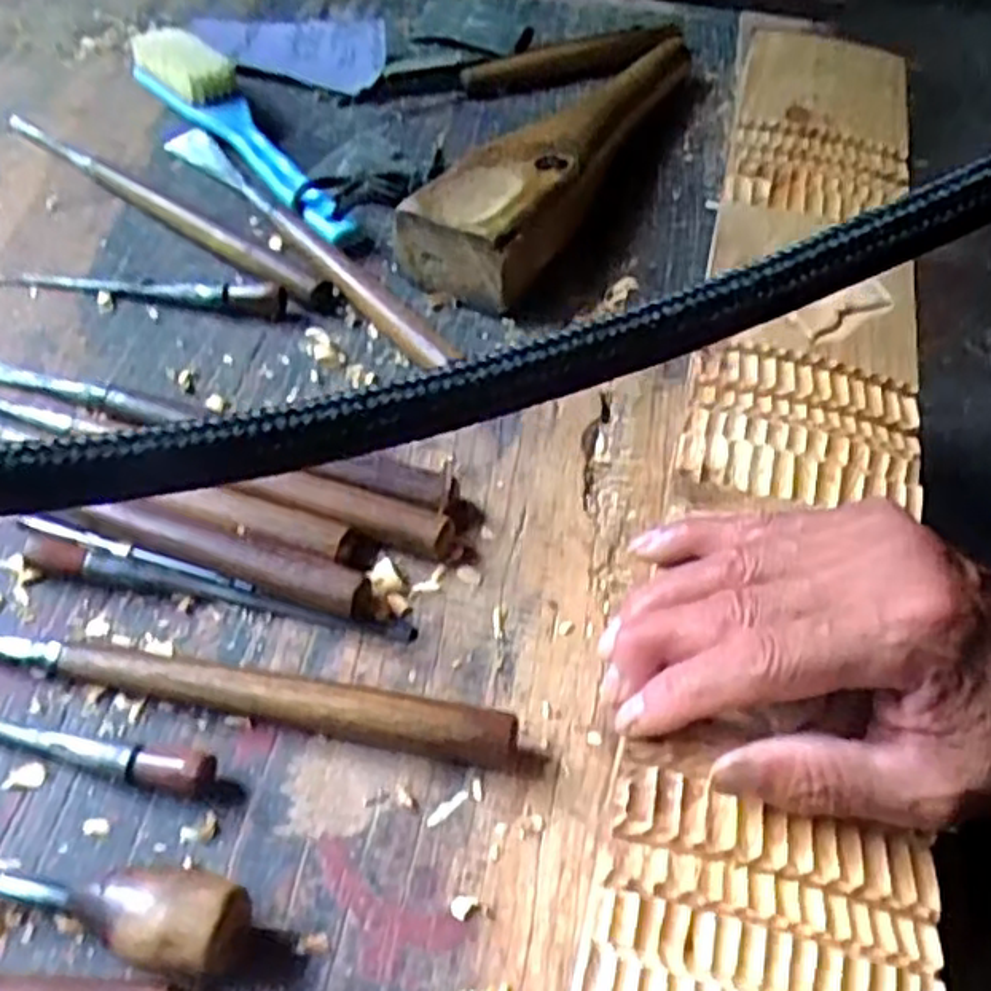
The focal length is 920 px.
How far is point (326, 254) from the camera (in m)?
0.479
